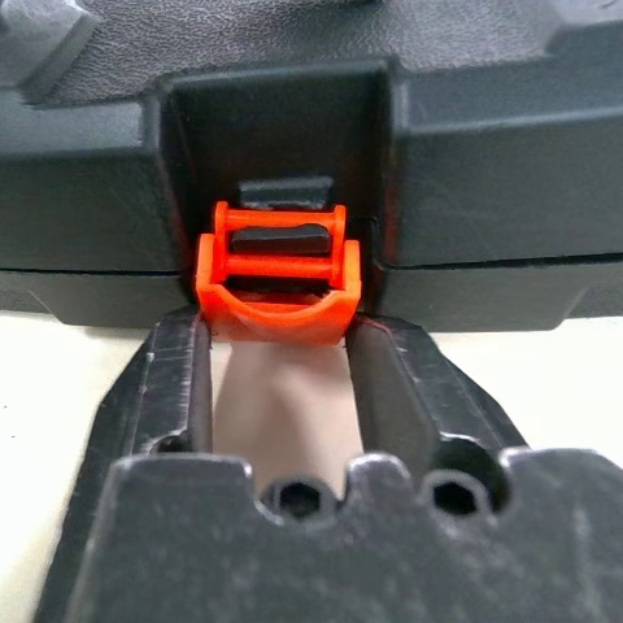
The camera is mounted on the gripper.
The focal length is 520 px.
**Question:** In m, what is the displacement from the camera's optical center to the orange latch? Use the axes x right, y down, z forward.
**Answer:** (-0.001, 0.001, 0.087)

